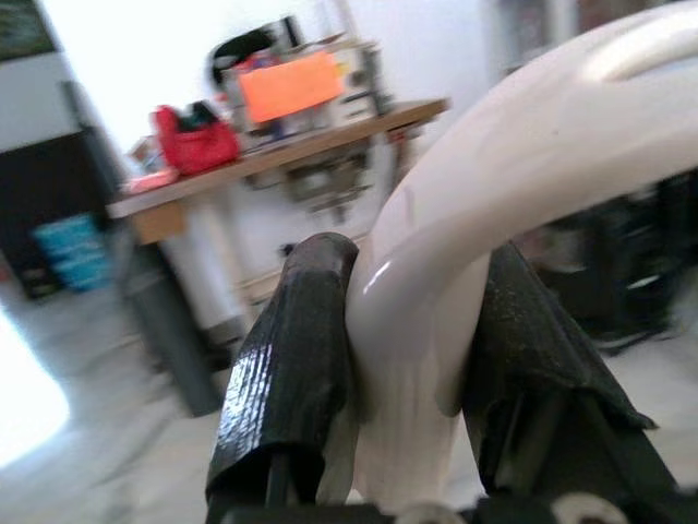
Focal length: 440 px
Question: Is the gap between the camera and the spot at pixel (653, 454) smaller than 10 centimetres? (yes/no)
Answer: Yes.

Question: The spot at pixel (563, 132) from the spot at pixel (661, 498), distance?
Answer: 5.4 centimetres.

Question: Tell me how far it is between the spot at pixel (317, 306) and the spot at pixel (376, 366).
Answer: 1.2 centimetres.

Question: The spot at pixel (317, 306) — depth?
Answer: 6.5 centimetres.

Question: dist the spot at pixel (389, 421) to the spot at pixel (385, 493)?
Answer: 2.0 centimetres.

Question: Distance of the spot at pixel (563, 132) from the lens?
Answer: 6.3 centimetres.

